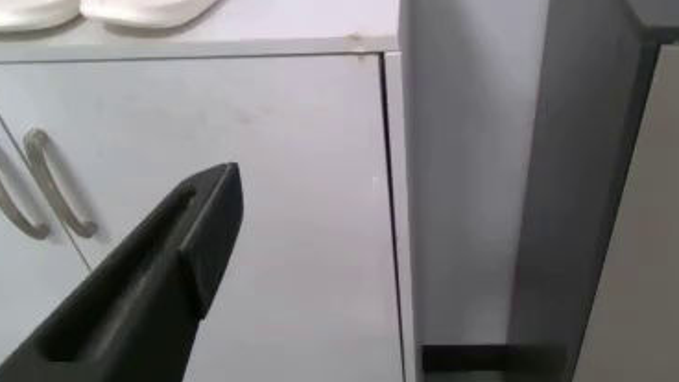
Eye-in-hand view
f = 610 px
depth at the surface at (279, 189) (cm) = 52.2
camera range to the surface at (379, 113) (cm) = 45.5
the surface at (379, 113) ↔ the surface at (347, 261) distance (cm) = 18.0
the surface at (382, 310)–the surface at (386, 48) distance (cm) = 30.8
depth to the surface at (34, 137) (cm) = 50.1
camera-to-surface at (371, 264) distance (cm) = 57.9
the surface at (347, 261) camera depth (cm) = 58.2
